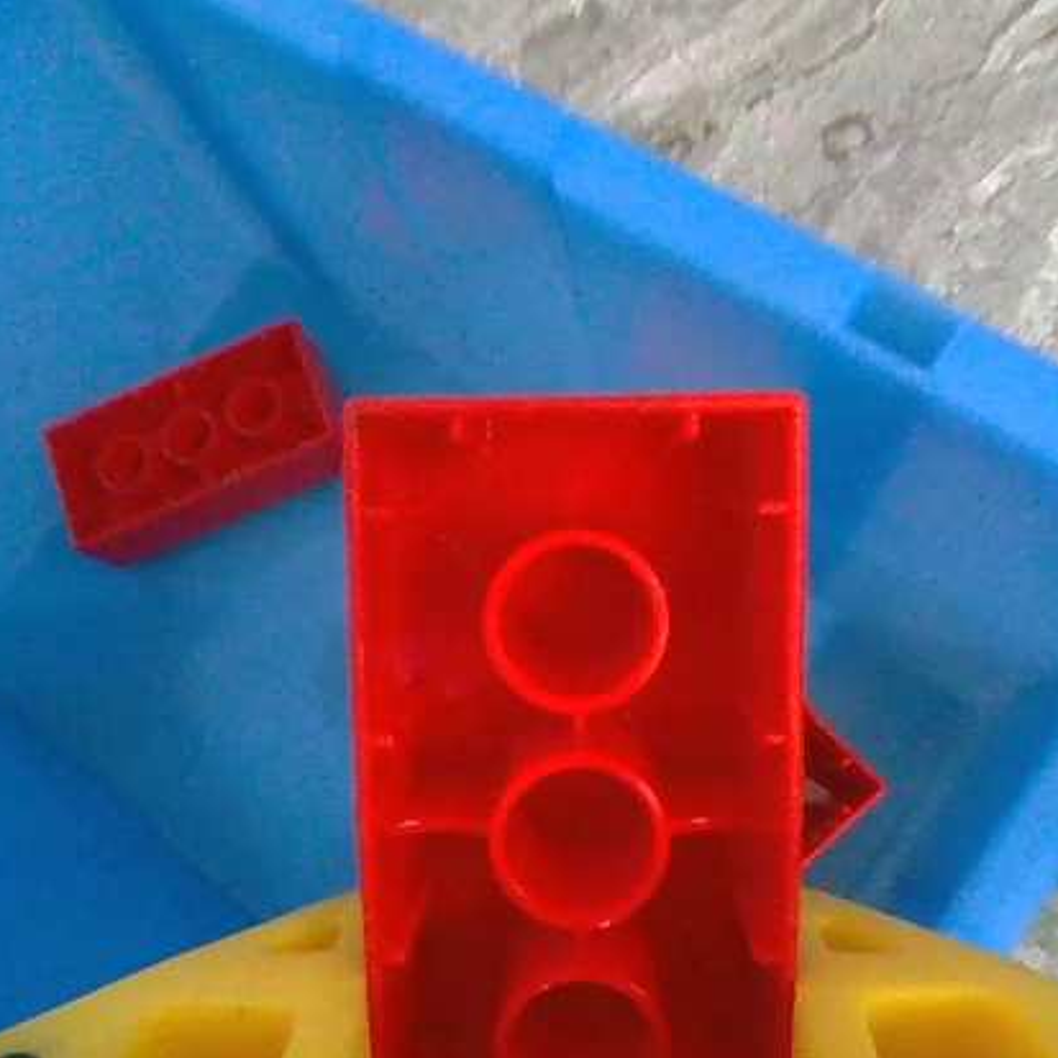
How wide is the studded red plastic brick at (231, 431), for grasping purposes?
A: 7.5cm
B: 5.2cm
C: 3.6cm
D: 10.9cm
C
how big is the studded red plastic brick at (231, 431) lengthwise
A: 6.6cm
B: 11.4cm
A
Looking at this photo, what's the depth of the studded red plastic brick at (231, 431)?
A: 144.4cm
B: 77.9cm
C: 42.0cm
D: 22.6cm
D
